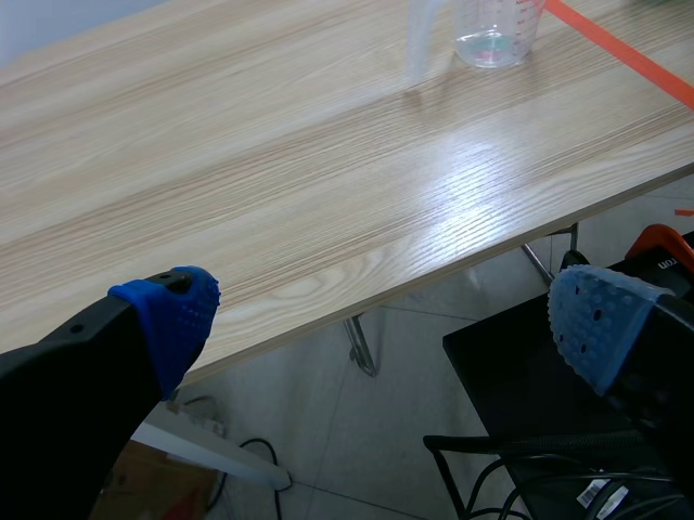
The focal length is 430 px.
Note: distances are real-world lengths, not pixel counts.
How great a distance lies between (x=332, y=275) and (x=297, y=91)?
0.775 ft

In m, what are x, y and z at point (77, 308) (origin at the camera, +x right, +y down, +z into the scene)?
(-0.222, 0.032, 0.344)

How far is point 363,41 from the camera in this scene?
47.7cm

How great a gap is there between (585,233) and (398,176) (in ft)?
3.05

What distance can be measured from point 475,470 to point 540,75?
30.16 inches

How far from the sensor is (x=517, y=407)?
468 millimetres

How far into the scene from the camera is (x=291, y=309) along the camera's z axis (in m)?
0.31

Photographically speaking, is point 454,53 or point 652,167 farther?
point 454,53

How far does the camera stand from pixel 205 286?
102 mm

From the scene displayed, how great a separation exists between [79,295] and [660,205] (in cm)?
129.9

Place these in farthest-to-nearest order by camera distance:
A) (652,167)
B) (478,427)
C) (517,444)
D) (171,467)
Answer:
(478,427) > (171,467) > (517,444) > (652,167)

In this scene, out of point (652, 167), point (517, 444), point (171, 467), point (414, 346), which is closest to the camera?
point (652, 167)

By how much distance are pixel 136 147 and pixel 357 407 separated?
74.3 cm

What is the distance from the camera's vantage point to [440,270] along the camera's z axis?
0.31 m

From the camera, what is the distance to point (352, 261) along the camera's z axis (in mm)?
322

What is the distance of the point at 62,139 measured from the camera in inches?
18.87

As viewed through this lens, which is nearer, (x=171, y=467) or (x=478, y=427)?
(x=171, y=467)

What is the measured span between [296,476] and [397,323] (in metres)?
0.42

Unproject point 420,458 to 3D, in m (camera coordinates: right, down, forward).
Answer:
(0.150, 0.407, 0.904)

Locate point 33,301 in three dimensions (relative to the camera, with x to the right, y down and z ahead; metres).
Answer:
(-0.267, 0.028, 0.356)

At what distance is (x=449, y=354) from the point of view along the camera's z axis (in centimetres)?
52.0

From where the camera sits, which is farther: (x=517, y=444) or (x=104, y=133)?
(x=104, y=133)

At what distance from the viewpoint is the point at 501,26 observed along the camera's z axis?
1.228 ft
